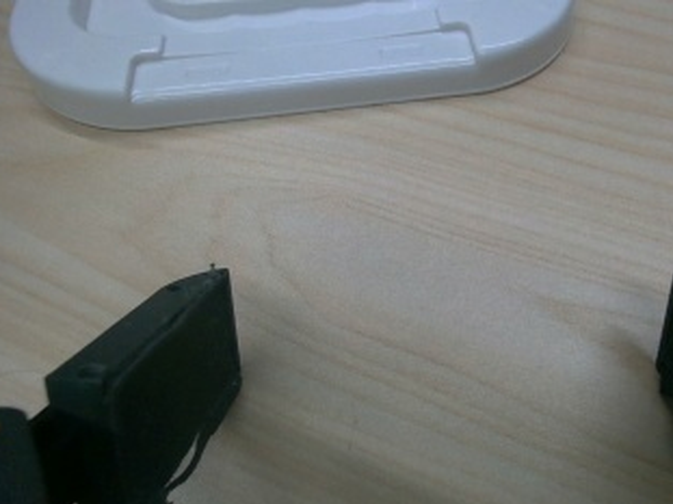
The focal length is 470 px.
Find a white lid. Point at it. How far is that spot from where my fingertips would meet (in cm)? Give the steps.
Where the fingertips would meet: pixel (441, 286), depth: about 11.2 cm
White lid: pixel (139, 63), depth: about 12.8 cm
Forward = object depth - fingertip depth = 12.8 - 11.2 = 1.6 cm
Right of the fingertips: about -8.1 cm
Down from the fingertips: about -6.0 cm
Distance = sqrt(forward^2 + right^2 + down^2) = sqrt(1.6^2 + (-8.1)^2 + (-6.0)^2) = 10.2 cm
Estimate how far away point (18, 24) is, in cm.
13.2
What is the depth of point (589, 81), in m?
0.14
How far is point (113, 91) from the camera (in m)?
0.12
